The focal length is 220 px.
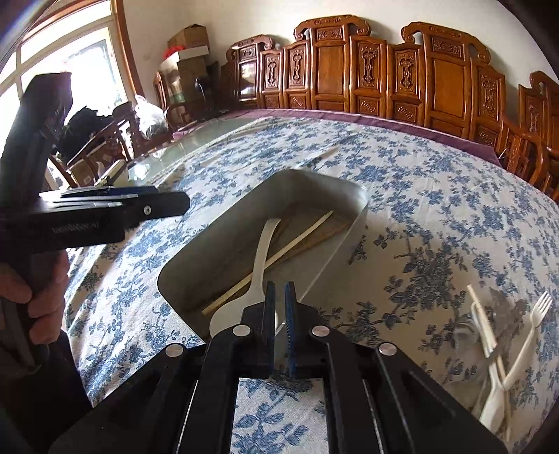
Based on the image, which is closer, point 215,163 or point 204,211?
point 204,211

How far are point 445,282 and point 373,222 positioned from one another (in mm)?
116

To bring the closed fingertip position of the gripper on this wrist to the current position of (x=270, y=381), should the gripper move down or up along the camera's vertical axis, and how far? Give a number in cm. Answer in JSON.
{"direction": "down", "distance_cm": 7.9}

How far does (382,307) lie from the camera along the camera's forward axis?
0.172m

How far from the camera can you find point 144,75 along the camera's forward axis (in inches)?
51.75

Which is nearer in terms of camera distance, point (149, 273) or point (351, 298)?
point (351, 298)

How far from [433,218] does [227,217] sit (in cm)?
26.2

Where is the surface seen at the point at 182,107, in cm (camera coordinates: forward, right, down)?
(139.9, -77.9, -104.9)

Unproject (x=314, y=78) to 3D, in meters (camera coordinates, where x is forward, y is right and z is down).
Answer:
(1.078, 0.229, -0.989)

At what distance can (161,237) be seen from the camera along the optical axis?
297 mm

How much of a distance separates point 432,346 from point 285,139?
0.509 meters

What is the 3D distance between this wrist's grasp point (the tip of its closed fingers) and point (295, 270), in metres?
0.090

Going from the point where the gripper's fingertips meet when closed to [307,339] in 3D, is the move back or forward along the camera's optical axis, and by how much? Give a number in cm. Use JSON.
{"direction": "back", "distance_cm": 5.3}

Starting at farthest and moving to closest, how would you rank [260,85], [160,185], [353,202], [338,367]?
[260,85] > [160,185] > [353,202] > [338,367]

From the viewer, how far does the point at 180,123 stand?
143.2cm

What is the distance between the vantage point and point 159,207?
125 mm

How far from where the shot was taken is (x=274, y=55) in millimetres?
1133

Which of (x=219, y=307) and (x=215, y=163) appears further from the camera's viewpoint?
(x=215, y=163)

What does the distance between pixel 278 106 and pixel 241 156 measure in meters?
1.153

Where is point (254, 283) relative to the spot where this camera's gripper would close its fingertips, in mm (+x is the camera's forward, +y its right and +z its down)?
(62, -23, 6)

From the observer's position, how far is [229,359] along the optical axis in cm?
6.1

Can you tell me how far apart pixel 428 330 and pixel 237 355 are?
0.171 m

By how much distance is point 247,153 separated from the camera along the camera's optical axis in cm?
46.7

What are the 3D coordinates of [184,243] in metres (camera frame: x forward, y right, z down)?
(0.278, -0.130, 0.010)

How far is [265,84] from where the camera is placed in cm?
130.6

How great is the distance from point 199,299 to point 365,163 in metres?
0.347

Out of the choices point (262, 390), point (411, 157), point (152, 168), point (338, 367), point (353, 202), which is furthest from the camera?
point (152, 168)
